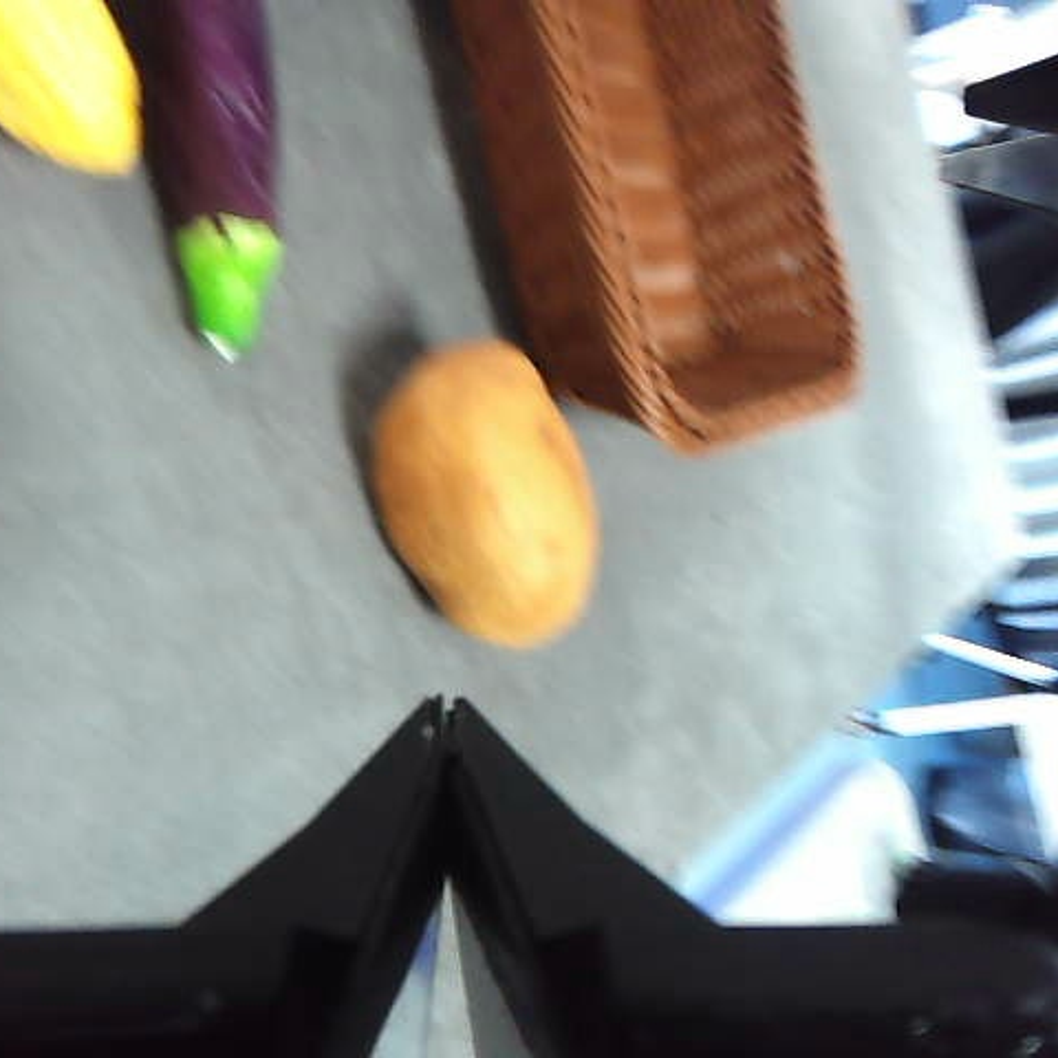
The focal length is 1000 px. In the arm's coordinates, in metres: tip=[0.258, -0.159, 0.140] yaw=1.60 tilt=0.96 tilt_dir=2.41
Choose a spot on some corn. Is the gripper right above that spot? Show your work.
Corn: at (42, 65)
Going straight down, the gripper lands at: (33, 770)
Error right in the image ≈ -0.030 m
Error up in the image ≈ 0.145 m
Image right, in the arm's axes = (cos(yaw), sin(yaw)) = (cos(1.60), sin(1.60)) = (-0.029, 1.000)
Image up, in the arm's axes = (-sin(yaw), cos(yaw)) = (-1.000, -0.029)
Move = error right · image right + error up · image up = -0.030 · (-0.029, 1.000) + 0.145 · (-1.000, -0.029) = (-0.144, -0.034) m
Goal = tip + move = (0.258, -0.159) + (-0.144, -0.034) = (0.114, -0.193) m
Distance to move = √((-0.144)² + (-0.034)²) = 0.148 m
Lined up (within 0.02 m)? 0.148 ≥ 0.02, so no
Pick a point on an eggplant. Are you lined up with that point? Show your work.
Eggplant: at (199, 54)
Going straight down, the gripper lands at: (33, 770)
Error right in the image ≈ 0.007 m
Error up in the image ≈ 0.170 m
Image right, in the arm's axes = (cos(yaw), sin(yaw)) = (cos(1.60), sin(1.60)) = (-0.029, 1.000)
Image up, in the arm's axes = (-sin(yaw), cos(yaw)) = (-1.000, -0.029)
Move = error right · image right + error up · image up = 0.007 · (-0.029, 1.000) + 0.170 · (-1.000, -0.029) = (-0.170, 0.002) m
Goal = tip + move = (0.258, -0.159) + (-0.170, 0.002) = (0.088, -0.157) m
Distance to move = √((-0.170)² + 0.002²) = 0.170 m
Lined up (within 0.02 m)? 0.170 ≥ 0.02, so no
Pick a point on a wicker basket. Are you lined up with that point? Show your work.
Wicker basket: at (660, 203)
Going straight down, the gripper lands at: (33, 770)
Error right in the image ≈ 0.255 m
Error up in the image ≈ 0.257 m
Image right, in the arm's axes = (cos(yaw), sin(yaw)) = (cos(1.60), sin(1.60)) = (-0.029, 1.000)
Image up, in the arm's axes = (-sin(yaw), cos(yaw)) = (-1.000, -0.029)
Move = error right · image right + error up · image up = 0.255 · (-0.029, 1.000) + 0.257 · (-1.000, -0.029) = (-0.264, 0.248) m
Goal = tip + move = (0.258, -0.159) + (-0.264, 0.248) = (-0.006, 0.089) m
Distance to move = √((-0.264)² + 0.248²) = 0.362 m
Lined up (within 0.02 m)? 0.362 ≥ 0.02, so no
